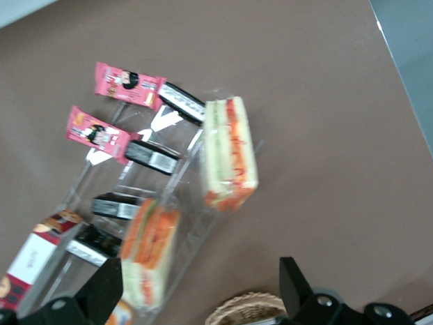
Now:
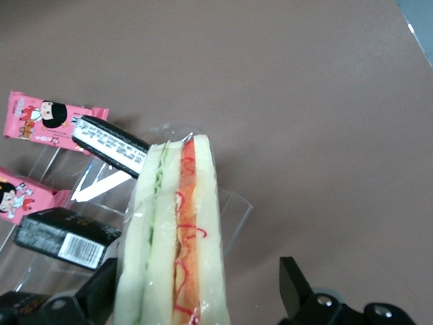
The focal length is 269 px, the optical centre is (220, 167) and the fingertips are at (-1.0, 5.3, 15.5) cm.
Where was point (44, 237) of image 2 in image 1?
[141, 153]
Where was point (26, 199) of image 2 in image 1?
[112, 137]
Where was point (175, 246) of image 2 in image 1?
[230, 147]
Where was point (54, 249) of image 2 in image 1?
[146, 160]
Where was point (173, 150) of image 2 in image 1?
[221, 104]
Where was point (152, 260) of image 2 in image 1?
[221, 151]
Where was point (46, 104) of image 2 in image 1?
[125, 73]
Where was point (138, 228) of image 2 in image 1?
[211, 139]
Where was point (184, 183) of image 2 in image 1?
[231, 120]
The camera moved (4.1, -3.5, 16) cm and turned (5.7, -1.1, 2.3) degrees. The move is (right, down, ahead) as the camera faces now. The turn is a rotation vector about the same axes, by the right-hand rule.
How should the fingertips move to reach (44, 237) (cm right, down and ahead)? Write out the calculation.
Match in image 1: (141, 153)
Lens distortion: small
With the camera's turn undone = (141, 153) rotated by (-5.7, 1.1, -2.3) degrees = (147, 183)
Disparity in x = 147 - 44 = 103 px
Pixels from centre = 147 - 220 = -73 px
Depth = (focal length * move right - pixels from centre * move ahead) / disparity = (269 * 4.1 - (-73) * 16) / 103 = (1102.9 - (-1168)) / 103 = 2270.9 / 103 = 22.0 cm
Right of the camera ≈ -14.6 cm
Down from the camera ≈ 5.8 cm
From the fingertips = (right, down, depth) - fingertips = (-14.6, 5.8, 22.0) - (-1.0, 5.3, 15.5) = (-13.6, 0.5, 6.5) cm
Would closing now pinch that exact spot? no
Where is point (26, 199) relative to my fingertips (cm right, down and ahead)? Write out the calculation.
Match in image 1: (112, 137)
Lens distortion: small
With the camera's turn undone = (112, 137) rotated by (-5.7, 1.1, -2.3) degrees = (118, 168)
Disparity in x = 118 - 26 = 92 px
Pixels from centre = 118 - 220 = -102 px
Depth = (focal length * move right - pixels from centre * move ahead) / disparity = (269 * 4.1 - (-102) * 16) / 92 = (1102.9 - (-1632)) / 92 = 2734.9 / 92 = 29.7 cm
Right of the camera ≈ -21.6 cm
Down from the camera ≈ 3.6 cm
From the fingertips = (right, down, depth) - fingertips = (-21.6, 3.6, 29.7) - (-1.0, 5.3, 15.5) = (-20.6, -1.7, 14.2) cm
Would closing now pinch that exact spot? no
